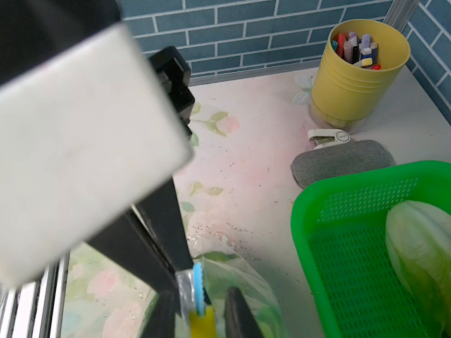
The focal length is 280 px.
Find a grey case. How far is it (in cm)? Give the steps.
Location: (343, 159)
Endpoints: (292, 173), (386, 149)
Apparent size = √((386 - 292)² + (173 - 149)²) = 97 px
Physical size ≈ 17.0 cm
Distance from the camera = focal length × physical size / apparent size = 280 × 17.0 / 97 = 49.1 cm
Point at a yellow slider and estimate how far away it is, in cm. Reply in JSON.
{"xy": [203, 334], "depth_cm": 8.7}
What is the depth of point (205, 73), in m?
0.678
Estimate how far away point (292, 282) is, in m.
0.407
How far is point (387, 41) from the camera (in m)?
0.445
